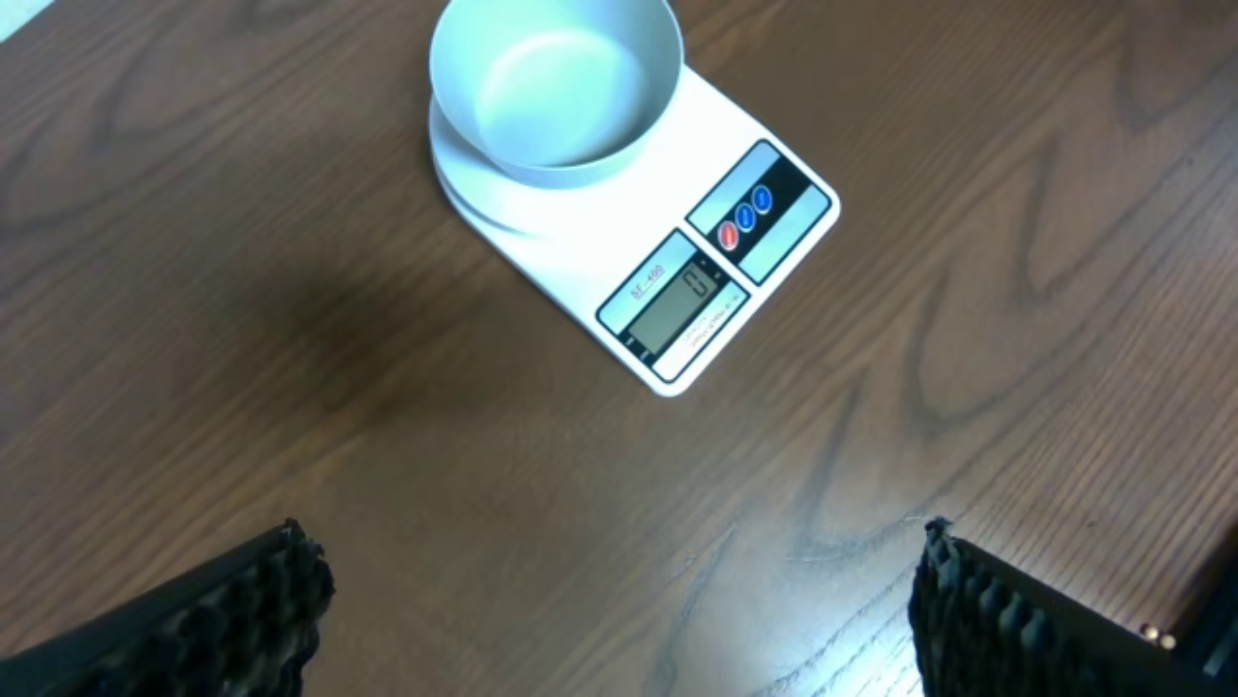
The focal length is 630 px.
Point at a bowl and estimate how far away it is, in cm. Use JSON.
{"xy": [556, 86], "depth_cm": 34.2}
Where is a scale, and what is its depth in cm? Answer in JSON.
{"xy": [745, 246], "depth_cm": 34.6}
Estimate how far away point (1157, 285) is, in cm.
35.8
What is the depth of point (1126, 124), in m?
0.380
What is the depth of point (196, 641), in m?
0.071
